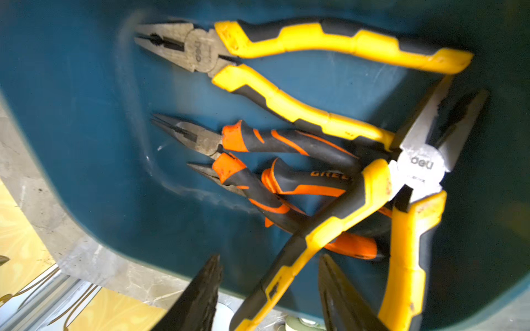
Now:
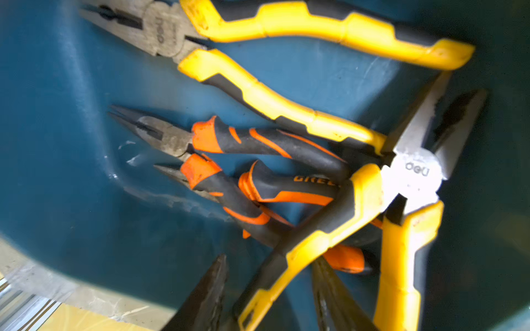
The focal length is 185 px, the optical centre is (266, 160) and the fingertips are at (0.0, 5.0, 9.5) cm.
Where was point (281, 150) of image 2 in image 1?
[300, 148]
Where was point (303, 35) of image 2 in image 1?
[318, 49]
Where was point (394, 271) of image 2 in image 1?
[401, 252]
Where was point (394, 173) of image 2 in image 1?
[401, 167]
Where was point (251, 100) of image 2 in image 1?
[273, 106]
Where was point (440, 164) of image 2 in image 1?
[443, 158]
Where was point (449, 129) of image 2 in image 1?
[451, 126]
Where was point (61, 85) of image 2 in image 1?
[115, 98]
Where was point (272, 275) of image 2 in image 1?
[293, 255]
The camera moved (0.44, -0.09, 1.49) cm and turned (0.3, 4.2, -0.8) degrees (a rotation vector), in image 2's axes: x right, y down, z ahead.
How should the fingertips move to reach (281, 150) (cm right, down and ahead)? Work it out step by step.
In image 1: (300, 148)
Lens distortion: small
Corrected for the turn = (300, 148) rotated by (-0.3, -4.2, 0.8) degrees = (286, 149)
Parallax in x = 286 - 281 = 5 px, too small to triangulate
Depth: about 10.0 cm
Right of the camera = (x - centre x) * depth / focal length = (281 - 266) * 10.0 / 185 = 0.8 cm
Down from the camera = (y - centre y) * depth / focal length = (150 - 160) * 10.0 / 185 = -0.5 cm
Offset = (right, down, depth) - fingertips = (0.8, -0.5, 10.0) - (0.0, 5.0, 9.5) = (0.8, -5.5, 0.5) cm
Between the fingers? no
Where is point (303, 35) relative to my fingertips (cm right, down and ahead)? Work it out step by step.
In image 1: (318, 49)
Lens distortion: small
Corrected for the turn = (318, 49) rotated by (-0.3, -4.2, 0.8) degrees = (305, 53)
Parallax in y = 53 - 35 = 18 px
Pixels from centre = 53 - 160 = -107 px
Depth = (focal length * move down - pixels from centre * move ahead) / parallax = (185 * (-0.09) - (-107) * 1.49) / 18 = (-16.65 - (-159.43)) / 18 = 142.78 / 18 = 7.9 cm
Right of the camera: about 1.6 cm
Down from the camera: about -5.0 cm
Offset = (right, down, depth) - fingertips = (1.6, -5.0, 7.9) - (0.0, 5.0, 9.5) = (1.6, -10.0, -1.6) cm
Between the fingers? no
